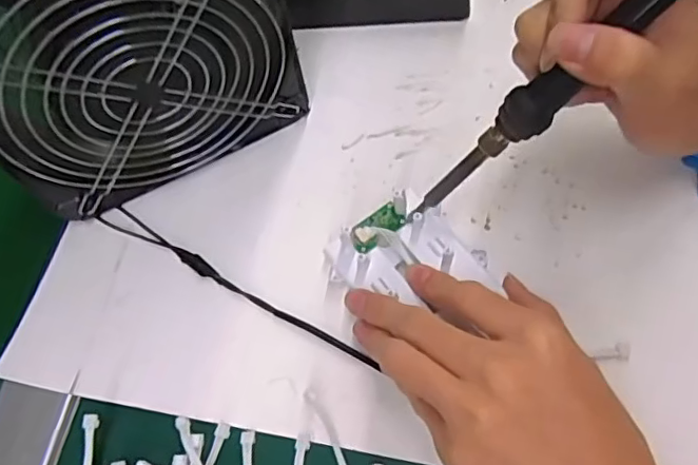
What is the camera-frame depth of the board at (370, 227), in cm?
31.4
